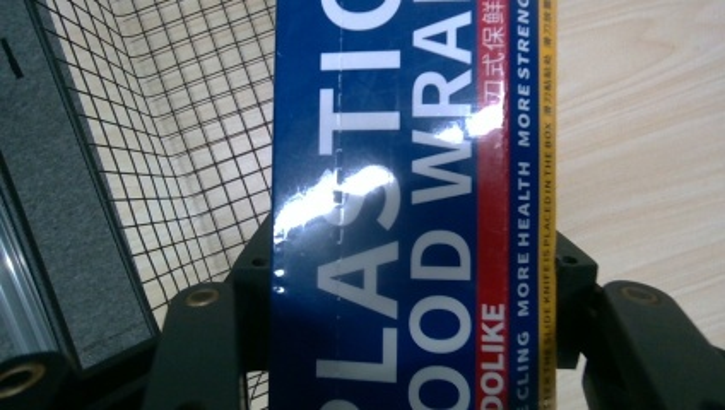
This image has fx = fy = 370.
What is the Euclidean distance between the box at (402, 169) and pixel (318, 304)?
0.031 m
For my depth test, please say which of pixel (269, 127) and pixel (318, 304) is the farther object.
pixel (269, 127)
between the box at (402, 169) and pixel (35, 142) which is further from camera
pixel (35, 142)
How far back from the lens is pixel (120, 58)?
0.221 m
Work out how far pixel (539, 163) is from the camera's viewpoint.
0.067 m
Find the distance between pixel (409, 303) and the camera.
0.070 m
